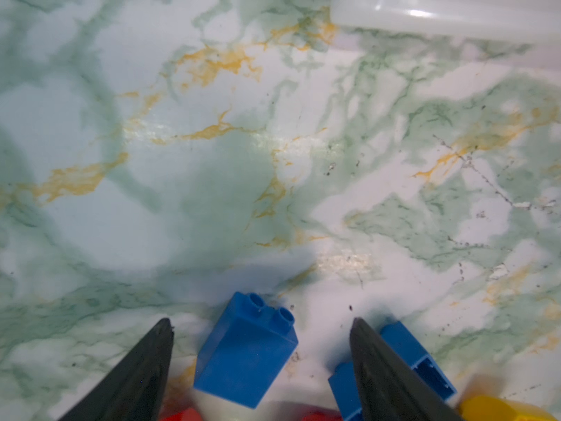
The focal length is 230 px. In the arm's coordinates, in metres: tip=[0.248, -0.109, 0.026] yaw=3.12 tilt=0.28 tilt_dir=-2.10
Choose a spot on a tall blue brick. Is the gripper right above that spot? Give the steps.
Tall blue brick: pixel (245, 350)
Where the gripper would land: (257, 330)
Offset right in the picture ≈ -0.005 m
Offset up in the picture ≈ -0.007 m
Picture right, in the arm's axes = (cos(yaw), sin(yaw)) = (cos(3.12), sin(3.12)) = (-1.000, 0.022)
Picture up, in the arm's axes = (-sin(yaw), cos(yaw)) = (-0.022, -1.000)
Move = offset right × picture right + offset up × picture up = -0.005 × (-1.000, 0.022) + (-0.007) × (-0.022, -1.000) = (0.005, 0.007) m
Goal = tip + move = (0.248, -0.109) + (0.005, 0.007) = (0.253, -0.102) m
Length of the move = √(0.005² + 0.007²) = 0.009 m
Lined up (within 0.02 m)? 0.009 < 0.02, so yes
